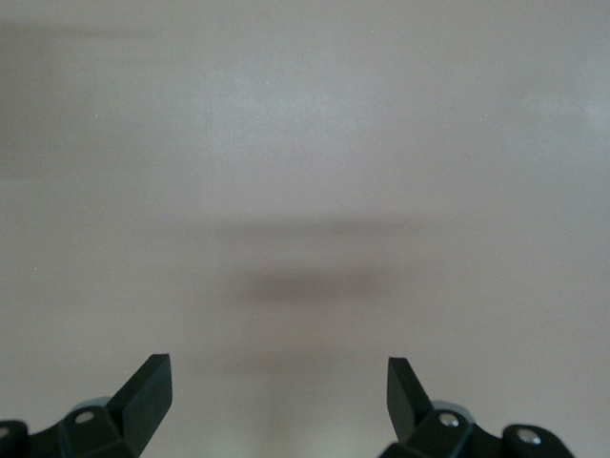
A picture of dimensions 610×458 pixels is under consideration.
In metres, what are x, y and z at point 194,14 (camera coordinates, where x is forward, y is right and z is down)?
(0.491, -0.151, -0.290)

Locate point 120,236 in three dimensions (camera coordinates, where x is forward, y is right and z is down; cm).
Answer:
(53.9, -27.4, 0.8)

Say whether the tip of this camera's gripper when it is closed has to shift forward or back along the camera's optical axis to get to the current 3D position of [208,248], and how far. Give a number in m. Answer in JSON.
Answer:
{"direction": "forward", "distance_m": 0.384}

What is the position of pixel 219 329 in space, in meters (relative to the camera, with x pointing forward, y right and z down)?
(0.570, -0.136, 0.153)

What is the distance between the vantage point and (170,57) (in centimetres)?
49.9

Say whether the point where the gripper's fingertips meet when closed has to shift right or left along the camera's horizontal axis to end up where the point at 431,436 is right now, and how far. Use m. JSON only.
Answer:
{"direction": "right", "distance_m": 0.044}

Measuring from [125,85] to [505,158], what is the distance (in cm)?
55.5

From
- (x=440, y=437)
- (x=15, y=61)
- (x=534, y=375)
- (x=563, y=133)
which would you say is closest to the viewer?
(x=440, y=437)

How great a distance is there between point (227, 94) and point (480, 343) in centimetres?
54.7

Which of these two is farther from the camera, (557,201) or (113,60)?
(557,201)

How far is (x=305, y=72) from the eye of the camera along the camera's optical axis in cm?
51.1

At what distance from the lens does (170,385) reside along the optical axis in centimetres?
15.7

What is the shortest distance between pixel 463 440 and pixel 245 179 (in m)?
0.473

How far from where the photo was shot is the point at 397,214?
0.552 metres

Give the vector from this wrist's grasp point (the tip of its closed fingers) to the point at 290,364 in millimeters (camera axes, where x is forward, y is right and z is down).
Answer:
(422, -17, 154)

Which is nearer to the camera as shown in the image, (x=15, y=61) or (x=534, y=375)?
(x=15, y=61)

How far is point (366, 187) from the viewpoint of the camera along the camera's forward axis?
543 mm

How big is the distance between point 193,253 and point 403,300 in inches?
12.99

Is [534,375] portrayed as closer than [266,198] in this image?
No

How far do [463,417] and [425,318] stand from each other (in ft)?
1.663

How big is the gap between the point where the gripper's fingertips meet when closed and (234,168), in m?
0.405

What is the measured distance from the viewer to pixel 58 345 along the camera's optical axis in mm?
562

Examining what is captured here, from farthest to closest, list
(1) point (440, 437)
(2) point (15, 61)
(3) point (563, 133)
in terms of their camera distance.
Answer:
(3) point (563, 133)
(2) point (15, 61)
(1) point (440, 437)

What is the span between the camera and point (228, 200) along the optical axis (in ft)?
1.762

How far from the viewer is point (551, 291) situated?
1.921ft

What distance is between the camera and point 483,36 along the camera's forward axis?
1.684ft

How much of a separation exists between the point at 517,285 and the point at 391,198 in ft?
0.821
